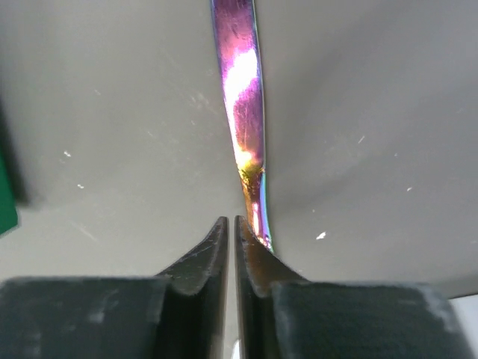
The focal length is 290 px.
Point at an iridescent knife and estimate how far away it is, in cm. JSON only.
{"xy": [233, 15], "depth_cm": 12.4}
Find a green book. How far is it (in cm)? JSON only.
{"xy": [9, 218], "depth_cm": 17.7}
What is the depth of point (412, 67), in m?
0.124
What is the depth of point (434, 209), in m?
0.149
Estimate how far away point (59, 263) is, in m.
0.213
